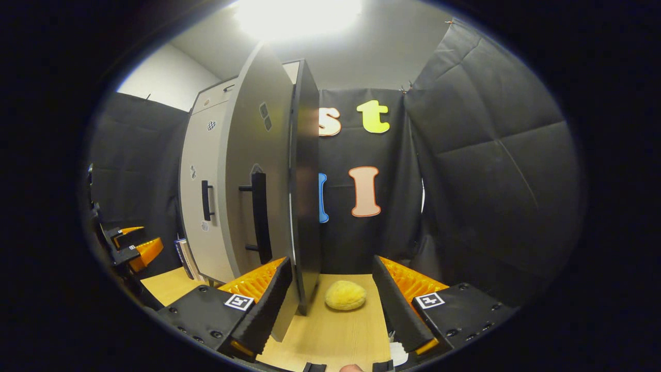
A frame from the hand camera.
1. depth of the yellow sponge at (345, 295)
I'd say 7.3in.
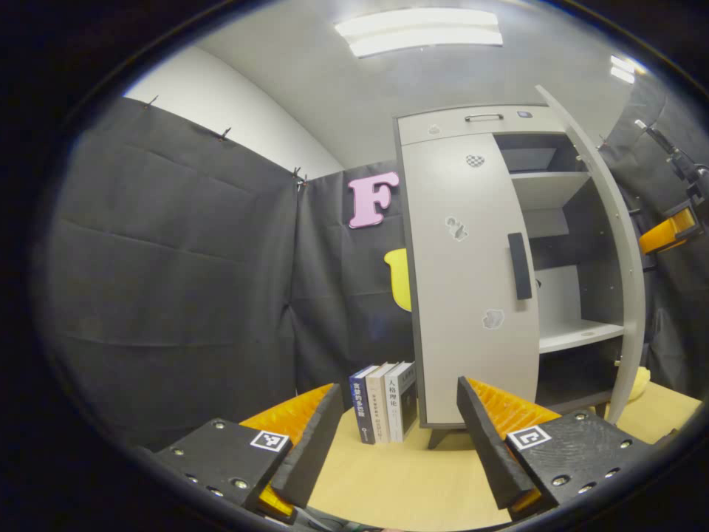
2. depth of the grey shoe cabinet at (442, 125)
I'd say 21.7in.
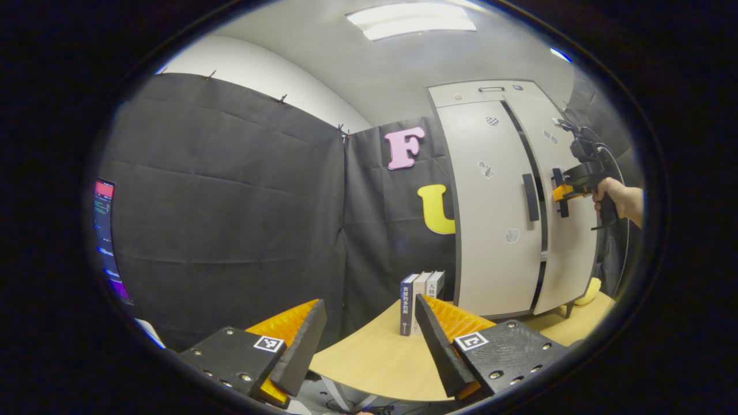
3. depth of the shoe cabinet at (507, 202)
I'd say 17.1in.
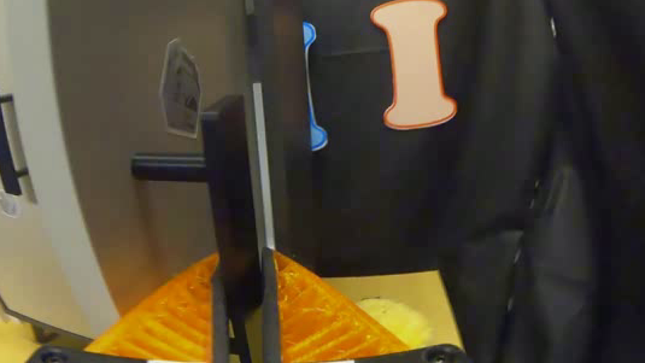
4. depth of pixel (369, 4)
I'd say 11.1in.
